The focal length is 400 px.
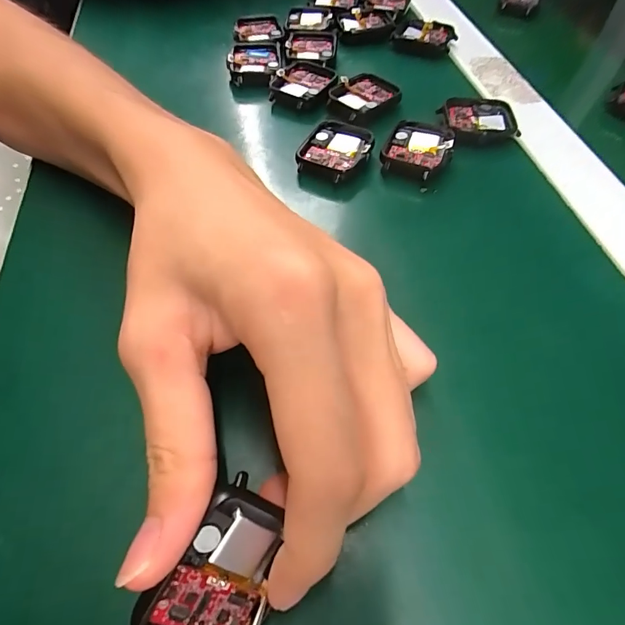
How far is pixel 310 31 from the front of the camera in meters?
0.320

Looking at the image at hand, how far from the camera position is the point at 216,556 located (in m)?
0.113

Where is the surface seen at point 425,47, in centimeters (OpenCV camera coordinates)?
(8.8, -20.5, 31.1)

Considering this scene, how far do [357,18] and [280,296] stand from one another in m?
0.338

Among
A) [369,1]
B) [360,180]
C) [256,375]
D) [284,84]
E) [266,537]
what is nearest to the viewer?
[266,537]

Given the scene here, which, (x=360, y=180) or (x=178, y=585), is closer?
(x=178, y=585)

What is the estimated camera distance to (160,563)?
9.7cm

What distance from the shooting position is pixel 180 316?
121mm

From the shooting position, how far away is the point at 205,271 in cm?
11.5

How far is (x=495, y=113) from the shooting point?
257mm

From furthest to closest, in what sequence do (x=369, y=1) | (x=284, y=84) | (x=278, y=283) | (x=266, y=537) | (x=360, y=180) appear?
(x=369, y=1)
(x=284, y=84)
(x=360, y=180)
(x=266, y=537)
(x=278, y=283)

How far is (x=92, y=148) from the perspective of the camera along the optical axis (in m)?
0.177

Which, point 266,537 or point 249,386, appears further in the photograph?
point 249,386

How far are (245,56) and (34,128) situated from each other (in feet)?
0.532

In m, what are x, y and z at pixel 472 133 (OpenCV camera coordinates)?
(0.097, -0.108, 0.244)

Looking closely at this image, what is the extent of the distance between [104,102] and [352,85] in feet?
0.537

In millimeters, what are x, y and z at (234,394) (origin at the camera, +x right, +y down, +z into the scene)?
(-29, 31, 152)

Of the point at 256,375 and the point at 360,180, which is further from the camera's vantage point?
the point at 360,180

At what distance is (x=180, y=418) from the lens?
11.2cm

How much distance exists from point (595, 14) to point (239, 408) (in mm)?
1365

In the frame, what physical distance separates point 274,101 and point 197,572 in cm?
27.0

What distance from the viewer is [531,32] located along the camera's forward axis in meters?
0.370

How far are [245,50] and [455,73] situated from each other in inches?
6.38
